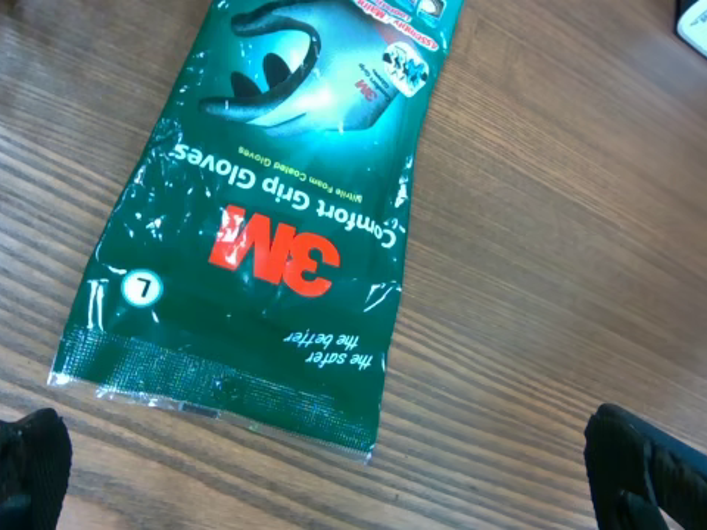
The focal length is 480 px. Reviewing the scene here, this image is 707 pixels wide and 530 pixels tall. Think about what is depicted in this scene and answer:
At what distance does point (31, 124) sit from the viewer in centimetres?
20.3

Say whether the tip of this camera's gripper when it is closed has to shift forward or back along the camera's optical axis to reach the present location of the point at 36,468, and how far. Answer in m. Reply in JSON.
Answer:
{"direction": "back", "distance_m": 0.019}

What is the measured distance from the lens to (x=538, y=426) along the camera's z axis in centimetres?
27.6

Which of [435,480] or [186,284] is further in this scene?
[435,480]

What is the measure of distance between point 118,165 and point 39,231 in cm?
4.4

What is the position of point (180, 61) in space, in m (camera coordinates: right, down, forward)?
(-0.088, -0.104, 0.239)

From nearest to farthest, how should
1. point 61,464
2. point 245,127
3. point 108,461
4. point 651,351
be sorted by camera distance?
point 61,464 < point 108,461 < point 245,127 < point 651,351

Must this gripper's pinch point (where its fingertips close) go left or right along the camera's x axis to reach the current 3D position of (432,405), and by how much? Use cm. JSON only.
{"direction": "right", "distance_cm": 4.5}

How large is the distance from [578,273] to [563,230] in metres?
0.030

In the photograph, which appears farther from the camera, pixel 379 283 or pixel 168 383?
pixel 379 283

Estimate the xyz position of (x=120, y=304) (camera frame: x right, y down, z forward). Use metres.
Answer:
(-0.096, 0.016, 0.193)

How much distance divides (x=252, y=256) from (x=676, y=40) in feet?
1.492

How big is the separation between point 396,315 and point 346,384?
0.050 m

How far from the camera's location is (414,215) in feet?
0.903

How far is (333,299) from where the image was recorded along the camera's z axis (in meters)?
0.225

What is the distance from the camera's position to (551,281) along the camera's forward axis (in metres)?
0.307

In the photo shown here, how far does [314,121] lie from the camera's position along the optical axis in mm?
241

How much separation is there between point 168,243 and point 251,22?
0.124 metres

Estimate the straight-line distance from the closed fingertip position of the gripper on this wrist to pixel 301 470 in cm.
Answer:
13.7

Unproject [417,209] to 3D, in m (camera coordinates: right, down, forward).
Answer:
(0.037, -0.032, 0.277)

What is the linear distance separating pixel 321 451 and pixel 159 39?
218mm

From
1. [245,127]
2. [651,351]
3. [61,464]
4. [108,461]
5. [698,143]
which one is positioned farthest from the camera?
[698,143]

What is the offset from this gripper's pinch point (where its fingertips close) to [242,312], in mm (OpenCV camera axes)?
(-45, -13, 113)

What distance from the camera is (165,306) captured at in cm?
19.8

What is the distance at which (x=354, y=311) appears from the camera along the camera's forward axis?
0.228 metres

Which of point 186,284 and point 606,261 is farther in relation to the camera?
point 606,261

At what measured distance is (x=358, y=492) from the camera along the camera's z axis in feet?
0.739
